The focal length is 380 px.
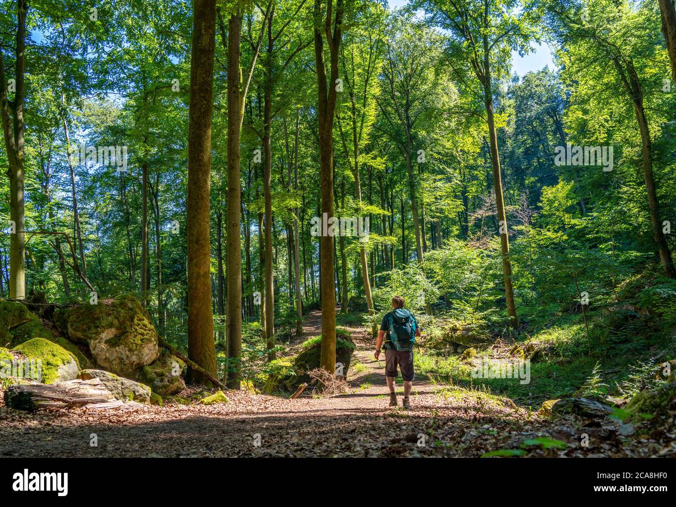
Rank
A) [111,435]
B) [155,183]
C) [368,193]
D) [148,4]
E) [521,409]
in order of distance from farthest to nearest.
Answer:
[368,193], [155,183], [148,4], [521,409], [111,435]

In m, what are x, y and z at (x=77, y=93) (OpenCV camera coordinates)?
(-8.72, -5.37, 12.93)

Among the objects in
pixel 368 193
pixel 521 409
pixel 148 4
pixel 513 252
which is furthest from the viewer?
pixel 368 193

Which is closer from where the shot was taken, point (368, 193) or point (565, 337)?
point (565, 337)

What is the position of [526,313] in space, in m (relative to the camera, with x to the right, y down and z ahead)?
(9.11, 2.91, 18.58)

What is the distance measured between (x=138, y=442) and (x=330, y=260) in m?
6.92

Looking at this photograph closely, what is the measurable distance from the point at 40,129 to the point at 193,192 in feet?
31.6

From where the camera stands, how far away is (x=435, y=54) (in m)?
22.8

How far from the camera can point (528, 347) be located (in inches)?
539

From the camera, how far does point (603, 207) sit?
17.6m

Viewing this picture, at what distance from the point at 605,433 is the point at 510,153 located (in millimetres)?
53484

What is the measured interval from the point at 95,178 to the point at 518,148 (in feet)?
158

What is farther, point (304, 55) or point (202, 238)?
point (304, 55)

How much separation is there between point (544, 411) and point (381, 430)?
9.28 feet

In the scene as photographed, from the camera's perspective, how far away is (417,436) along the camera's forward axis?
380 centimetres

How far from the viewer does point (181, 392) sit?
788 cm

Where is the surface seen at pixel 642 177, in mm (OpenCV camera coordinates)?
(12406, -3111, 15628)

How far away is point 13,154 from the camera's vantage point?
1130cm

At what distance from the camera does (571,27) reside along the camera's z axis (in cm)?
1397

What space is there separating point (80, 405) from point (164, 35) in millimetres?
10004

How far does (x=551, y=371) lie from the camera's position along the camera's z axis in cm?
1152

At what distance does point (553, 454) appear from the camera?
283 cm

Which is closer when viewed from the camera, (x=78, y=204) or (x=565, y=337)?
(x=565, y=337)
